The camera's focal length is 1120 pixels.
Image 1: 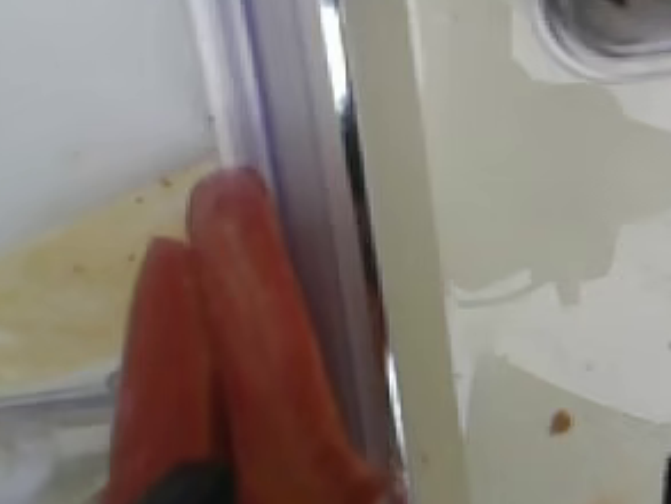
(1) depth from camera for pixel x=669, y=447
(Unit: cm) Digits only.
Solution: 18.5
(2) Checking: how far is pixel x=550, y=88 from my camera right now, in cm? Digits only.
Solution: 17.1
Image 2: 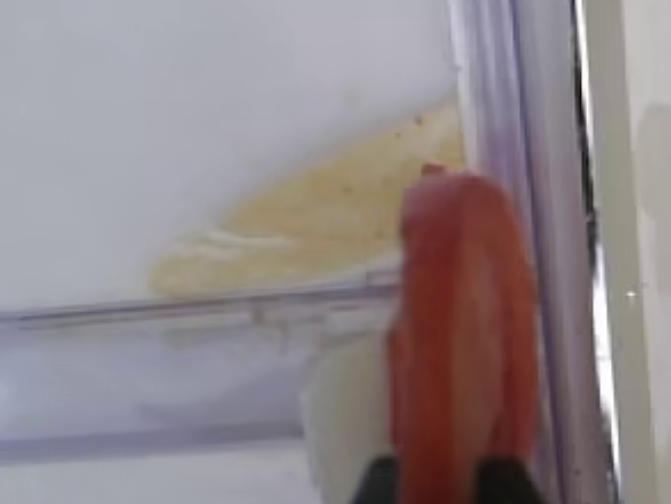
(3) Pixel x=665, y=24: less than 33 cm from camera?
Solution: Yep
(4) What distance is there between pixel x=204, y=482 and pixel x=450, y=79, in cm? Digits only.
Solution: 10.5
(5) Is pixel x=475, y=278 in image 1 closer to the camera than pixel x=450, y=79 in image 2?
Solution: Yep
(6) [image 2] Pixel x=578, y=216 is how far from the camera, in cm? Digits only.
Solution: 22.1
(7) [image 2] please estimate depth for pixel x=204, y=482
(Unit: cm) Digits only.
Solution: 25.3
